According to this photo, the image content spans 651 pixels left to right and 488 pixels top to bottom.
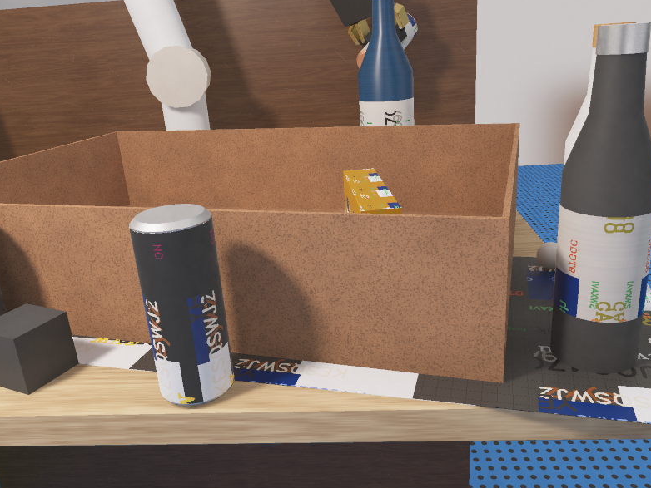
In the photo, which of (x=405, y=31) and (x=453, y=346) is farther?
(x=405, y=31)

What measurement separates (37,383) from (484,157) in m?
0.563

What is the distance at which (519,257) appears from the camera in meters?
0.624

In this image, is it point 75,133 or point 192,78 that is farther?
point 75,133

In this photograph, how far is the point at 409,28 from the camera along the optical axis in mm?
1002

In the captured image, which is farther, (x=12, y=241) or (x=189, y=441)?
(x=12, y=241)

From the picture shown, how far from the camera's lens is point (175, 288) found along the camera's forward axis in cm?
37.2

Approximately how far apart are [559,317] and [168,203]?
663mm

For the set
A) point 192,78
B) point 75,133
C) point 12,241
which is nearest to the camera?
point 12,241

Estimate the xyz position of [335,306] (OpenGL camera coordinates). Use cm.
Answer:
(0.7, -4.6, -42.8)

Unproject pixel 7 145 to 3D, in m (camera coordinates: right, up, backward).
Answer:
(-0.670, 0.208, -1.229)

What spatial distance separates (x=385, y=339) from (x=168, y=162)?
58.4cm

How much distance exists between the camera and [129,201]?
0.944 metres

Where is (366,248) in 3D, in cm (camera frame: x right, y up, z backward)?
(2.9, -0.3, -40.5)

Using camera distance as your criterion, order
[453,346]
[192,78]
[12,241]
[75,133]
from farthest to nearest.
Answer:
1. [75,133]
2. [192,78]
3. [12,241]
4. [453,346]

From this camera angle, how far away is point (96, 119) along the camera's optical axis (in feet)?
3.926

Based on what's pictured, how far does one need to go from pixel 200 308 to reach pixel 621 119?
0.294 metres

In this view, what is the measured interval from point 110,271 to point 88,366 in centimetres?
7.8

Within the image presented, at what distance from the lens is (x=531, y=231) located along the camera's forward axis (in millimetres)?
701

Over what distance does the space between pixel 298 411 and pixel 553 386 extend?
0.574 feet

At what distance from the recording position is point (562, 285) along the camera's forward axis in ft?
1.350

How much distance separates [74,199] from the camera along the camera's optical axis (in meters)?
0.828

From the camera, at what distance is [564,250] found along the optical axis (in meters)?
0.404
